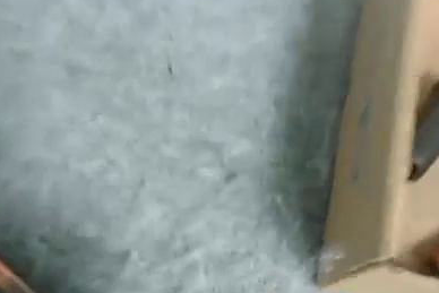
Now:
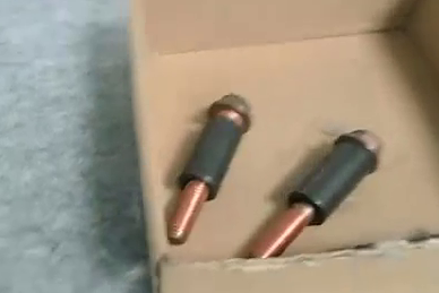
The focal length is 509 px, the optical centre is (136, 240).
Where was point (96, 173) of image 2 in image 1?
[290, 107]
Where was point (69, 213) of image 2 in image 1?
[249, 142]
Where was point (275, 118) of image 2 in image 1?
out of view
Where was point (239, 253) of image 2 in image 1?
[415, 248]
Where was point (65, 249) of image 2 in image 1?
[238, 181]
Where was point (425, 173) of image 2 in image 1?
out of view
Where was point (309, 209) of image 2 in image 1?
out of view
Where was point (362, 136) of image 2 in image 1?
out of view
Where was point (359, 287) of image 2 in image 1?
out of view
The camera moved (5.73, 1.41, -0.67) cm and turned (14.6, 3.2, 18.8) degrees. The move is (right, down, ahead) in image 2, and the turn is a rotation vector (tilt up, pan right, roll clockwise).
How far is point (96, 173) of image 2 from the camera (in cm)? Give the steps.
In image 1: (290, 107)
Lens distortion: small
With the camera's turn undone = (290, 107) rotated by (-14.6, -3.2, -18.8) degrees = (226, 203)
Parallax in x = 226 - 96 = 130 px
Pixels from centre = 226 - 136 = 90 px
Depth = (focal length × move right - pixels from centre × move ahead) / parallax = (509 × 5.73 - 90 × (-0.67)) / 130 = (2916.57 - (-60.3)) / 130 = 2976.87 / 130 = 22.9 cm
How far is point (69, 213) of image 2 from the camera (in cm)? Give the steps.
In image 1: (249, 142)
Lens distortion: small
With the camera's turn undone = (249, 142) rotated by (-14.6, -3.2, -18.8) degrees = (202, 245)
Parallax in x = 202 - 69 = 133 px
Pixels from centre = 202 - 136 = 66 px
Depth = (focal length × move right - pixels from centre × move ahead) / parallax = (509 × 5.73 - 66 × (-0.67)) / 133 = (2916.57 - (-44.22)) / 133 = 2960.79 / 133 = 22.3 cm
